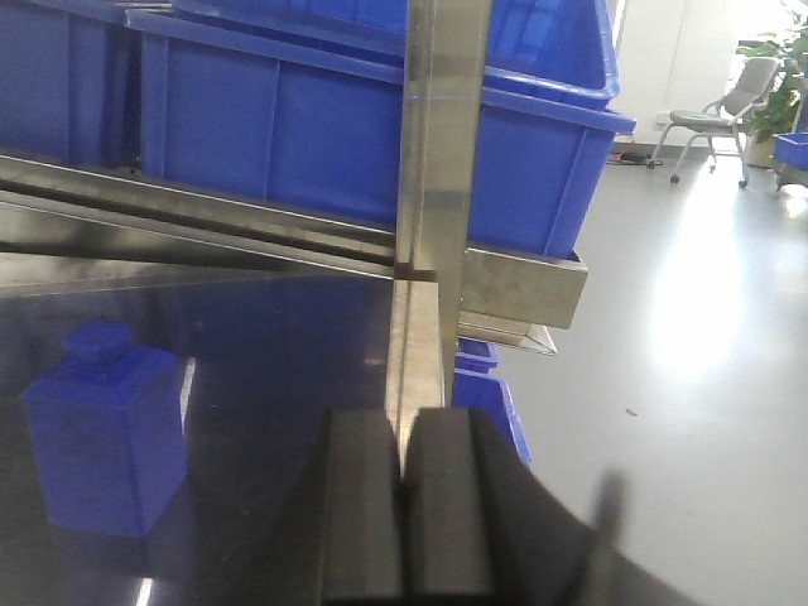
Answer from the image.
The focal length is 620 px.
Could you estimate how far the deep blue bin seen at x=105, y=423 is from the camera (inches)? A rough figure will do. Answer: 10 inches
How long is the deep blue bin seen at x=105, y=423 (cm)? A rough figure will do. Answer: 9 centimetres
